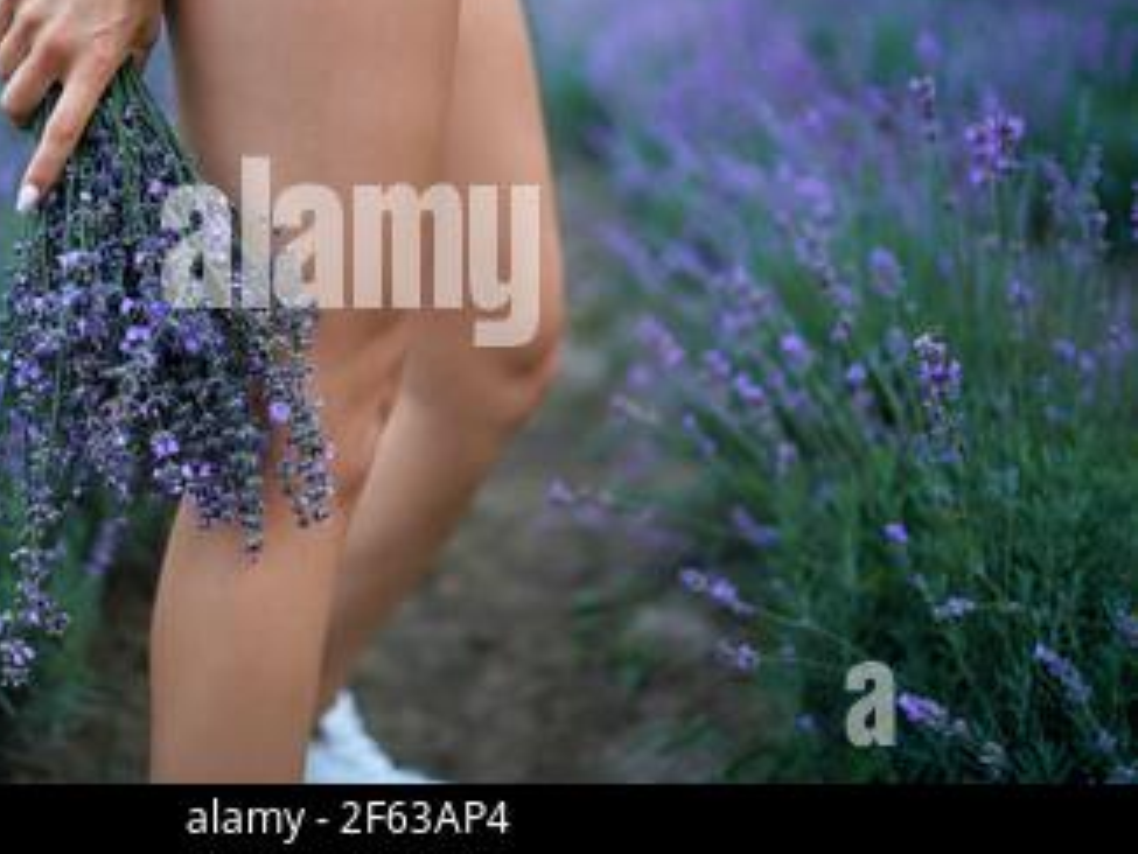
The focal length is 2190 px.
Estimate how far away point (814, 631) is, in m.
1.28
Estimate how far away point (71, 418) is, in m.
0.98
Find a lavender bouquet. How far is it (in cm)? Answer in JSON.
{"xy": [110, 309], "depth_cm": 97.5}
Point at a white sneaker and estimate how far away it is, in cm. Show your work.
Location: (351, 750)
Opposite edges: (316, 733), (435, 782)
Size in the image = √((435 - 316)² + (782 - 733)²) = 129 px
Physical size ≈ 8.1 cm
Distance = focal length · physical size / size in the image = 2190 · 8.1 / 129 = 137.5 cm
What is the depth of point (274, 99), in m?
0.95
